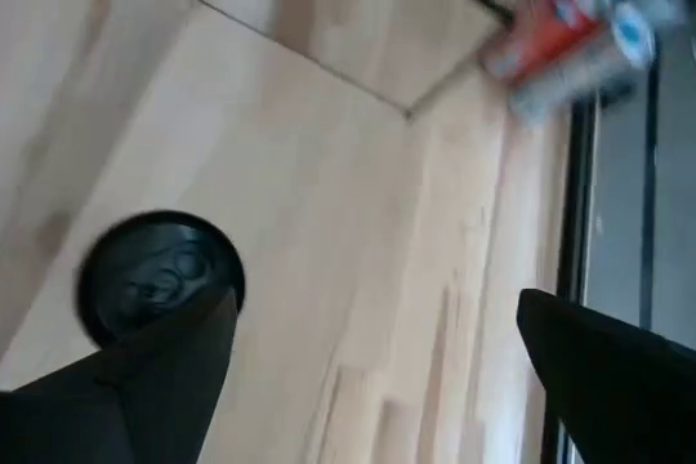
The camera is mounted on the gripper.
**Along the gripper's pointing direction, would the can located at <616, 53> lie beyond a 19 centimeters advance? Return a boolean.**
true

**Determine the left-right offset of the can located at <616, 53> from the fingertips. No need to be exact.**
22 centimeters right

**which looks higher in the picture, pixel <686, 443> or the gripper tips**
the gripper tips

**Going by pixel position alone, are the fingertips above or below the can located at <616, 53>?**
below

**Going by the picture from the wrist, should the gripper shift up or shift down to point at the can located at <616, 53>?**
up

